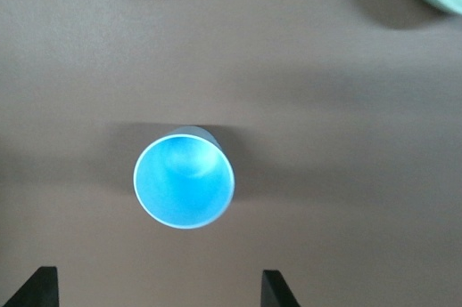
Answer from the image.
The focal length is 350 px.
gripper line to the cup at pixel (184,176), vertical (wrist cam) ... 27 mm up
the cup at pixel (184,176) offset left or right of the jaws ... 12 mm right
remaining stroke from the gripper tips to the cup at pixel (184,176) ... 187 mm
